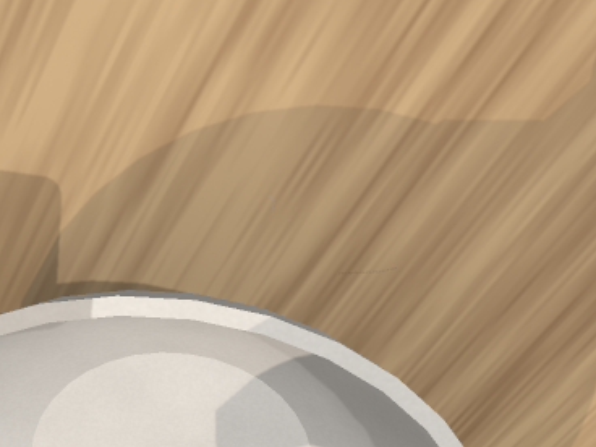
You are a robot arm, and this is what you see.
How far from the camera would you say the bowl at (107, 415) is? Around 0.117 m
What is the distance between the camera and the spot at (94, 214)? Around 0.106 m
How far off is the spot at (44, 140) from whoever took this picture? Around 0.101 m
